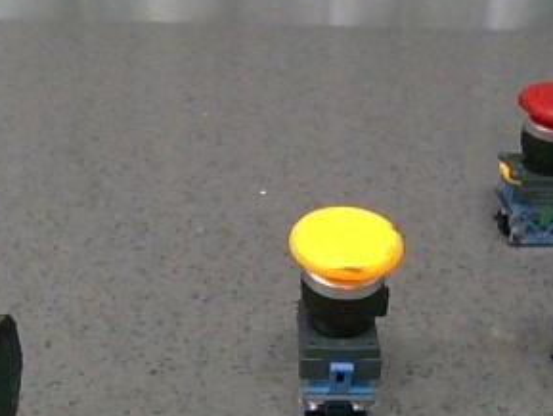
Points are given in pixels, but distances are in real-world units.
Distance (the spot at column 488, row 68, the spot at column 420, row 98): 94 millimeters.
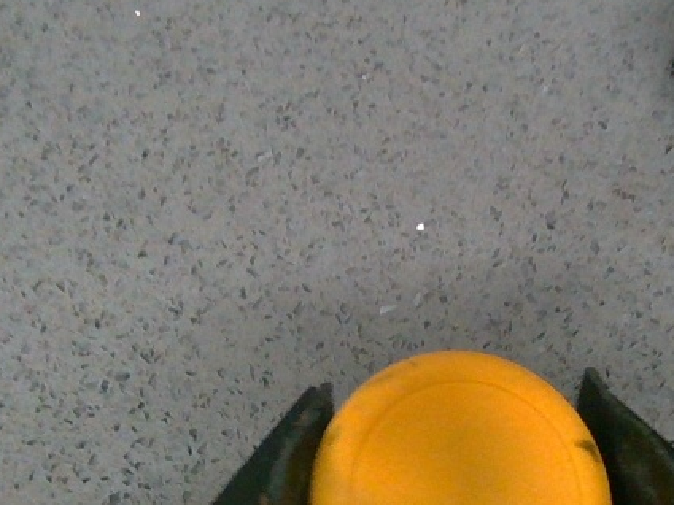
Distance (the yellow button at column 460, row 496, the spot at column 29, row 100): 199 millimeters.
